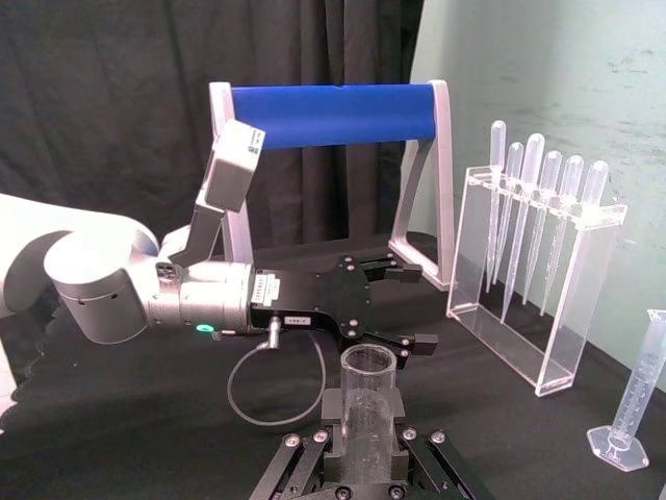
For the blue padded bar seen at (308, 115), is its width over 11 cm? no
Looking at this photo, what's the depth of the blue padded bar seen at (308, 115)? approx. 48.7 cm
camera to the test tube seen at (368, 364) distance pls approx. 14.9 cm
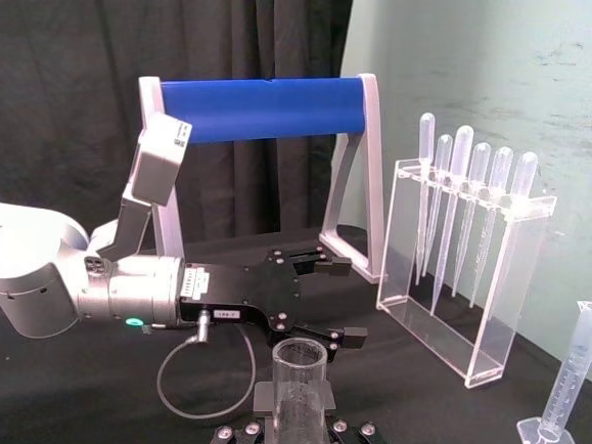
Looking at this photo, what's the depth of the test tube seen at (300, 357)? approx. 14.9 cm
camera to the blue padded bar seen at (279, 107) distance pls approx. 49.6 cm
